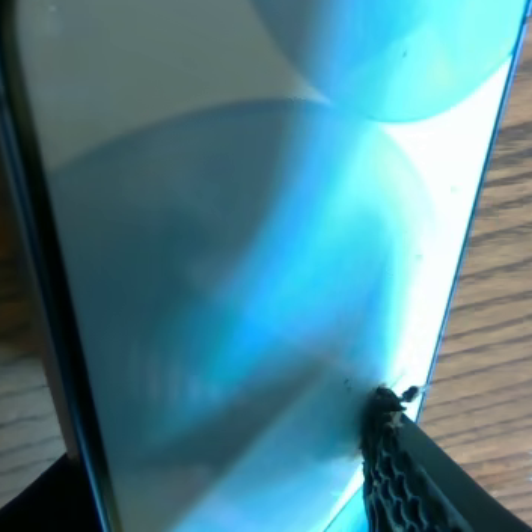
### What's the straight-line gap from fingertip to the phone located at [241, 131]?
Close to 6 cm.

